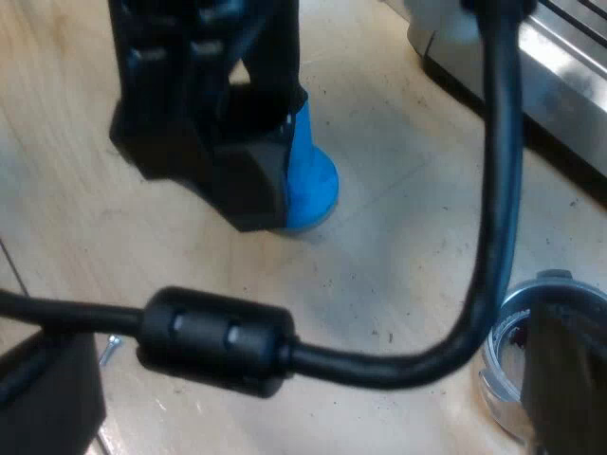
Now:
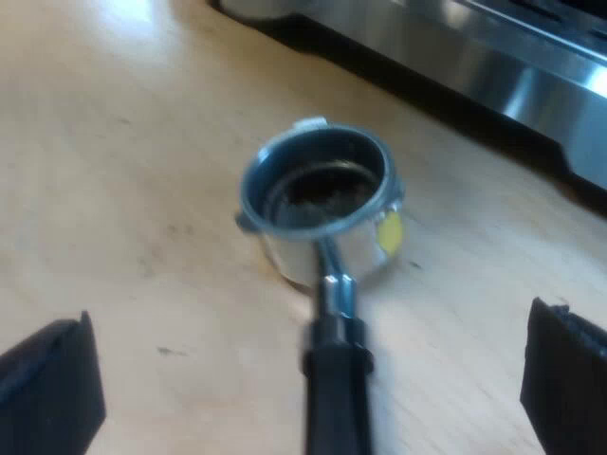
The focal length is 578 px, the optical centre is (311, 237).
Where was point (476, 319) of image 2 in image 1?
out of view
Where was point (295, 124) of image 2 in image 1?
hidden
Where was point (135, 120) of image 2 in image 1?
[341, 196]
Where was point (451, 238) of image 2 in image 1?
out of view
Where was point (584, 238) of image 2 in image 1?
out of view
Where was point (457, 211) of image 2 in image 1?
out of view
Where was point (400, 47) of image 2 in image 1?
out of view
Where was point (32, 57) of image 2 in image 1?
hidden
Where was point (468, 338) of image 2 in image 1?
out of view
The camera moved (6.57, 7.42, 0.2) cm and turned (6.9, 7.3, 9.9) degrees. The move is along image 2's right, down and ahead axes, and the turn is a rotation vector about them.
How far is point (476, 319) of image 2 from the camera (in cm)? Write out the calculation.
Same point in image 1: out of view, so can't triangulate
Estimated depth ≈ 22.4 cm
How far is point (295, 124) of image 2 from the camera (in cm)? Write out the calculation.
Same point in image 1: hidden, so can't triangulate
Estimated depth ≈ 29.1 cm
